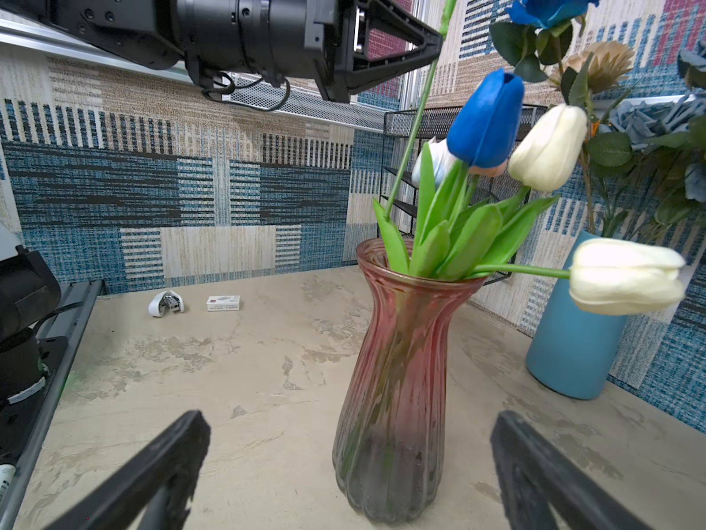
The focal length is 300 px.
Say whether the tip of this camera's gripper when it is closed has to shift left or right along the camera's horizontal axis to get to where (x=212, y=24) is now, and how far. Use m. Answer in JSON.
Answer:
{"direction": "left", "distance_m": 0.101}

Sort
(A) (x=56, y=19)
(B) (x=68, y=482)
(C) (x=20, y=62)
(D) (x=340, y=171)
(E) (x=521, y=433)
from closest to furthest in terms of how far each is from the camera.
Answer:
(E) (x=521, y=433)
(A) (x=56, y=19)
(B) (x=68, y=482)
(C) (x=20, y=62)
(D) (x=340, y=171)

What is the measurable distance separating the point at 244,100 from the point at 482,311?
666 mm

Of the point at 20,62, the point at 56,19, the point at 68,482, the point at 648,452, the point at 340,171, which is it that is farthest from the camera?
the point at 340,171

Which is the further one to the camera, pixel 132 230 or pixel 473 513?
pixel 132 230

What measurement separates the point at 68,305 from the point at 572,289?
2.313 ft

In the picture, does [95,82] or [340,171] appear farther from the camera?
[340,171]

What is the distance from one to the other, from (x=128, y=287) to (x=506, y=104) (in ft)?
2.526

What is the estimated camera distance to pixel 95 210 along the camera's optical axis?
581 millimetres

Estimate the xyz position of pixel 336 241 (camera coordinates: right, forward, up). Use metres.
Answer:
(-0.048, 0.882, 0.065)

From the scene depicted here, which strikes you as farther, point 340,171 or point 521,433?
point 340,171

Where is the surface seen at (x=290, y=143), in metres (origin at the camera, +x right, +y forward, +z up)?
(-0.155, 0.730, 0.280)

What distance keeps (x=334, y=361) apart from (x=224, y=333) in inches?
7.48

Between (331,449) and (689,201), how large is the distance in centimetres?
48.2

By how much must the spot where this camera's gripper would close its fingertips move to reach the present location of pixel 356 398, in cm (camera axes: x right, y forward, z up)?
(0.5, 15.9, -5.6)

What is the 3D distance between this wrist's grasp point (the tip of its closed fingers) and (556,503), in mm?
55

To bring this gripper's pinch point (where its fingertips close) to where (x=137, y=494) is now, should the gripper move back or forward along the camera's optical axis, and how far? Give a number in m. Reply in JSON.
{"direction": "back", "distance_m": 0.029}

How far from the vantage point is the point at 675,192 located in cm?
35.6

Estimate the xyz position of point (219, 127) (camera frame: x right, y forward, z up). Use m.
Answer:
(-0.292, 0.645, 0.280)

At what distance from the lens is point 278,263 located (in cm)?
81.1

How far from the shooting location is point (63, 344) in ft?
1.376

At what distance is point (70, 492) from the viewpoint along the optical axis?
0.260m

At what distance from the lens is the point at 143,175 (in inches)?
23.76

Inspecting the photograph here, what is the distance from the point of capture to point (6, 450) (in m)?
0.278

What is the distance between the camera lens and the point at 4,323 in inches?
10.94

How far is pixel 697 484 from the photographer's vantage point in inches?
13.10

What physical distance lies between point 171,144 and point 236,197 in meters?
0.160
